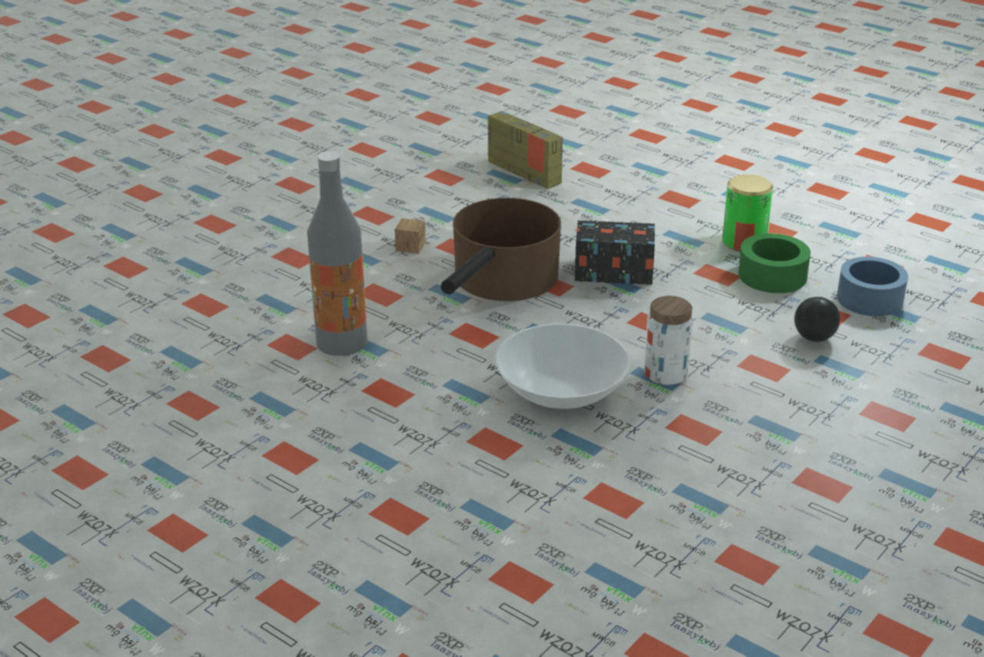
### Okay, how far behind the spot at pixel (842, 496) does the pot @ (504, 264) sit (m)?
0.37 meters

### Okay, how far behind the spot at pixel (222, 333) does the spot at pixel (496, 191) sit (m)?
0.40 meters

### Okay, how far behind the box @ (614, 252) does the spot at pixel (534, 36) sit (m)?
0.96 meters

### does the can @ (746, 208) exceed 1 meter in distance from the camera
Return a boolean.
true

### What distance separates the spot at pixel (524, 334) from the camera (m)?
1.99 meters

### Is the spot at pixel (953, 342) more than 1.5 meters from where the picture was taken? Return a boolean.
true

### distance from the can @ (746, 208) to the spot at pixel (531, 228) (m)?
0.35 meters

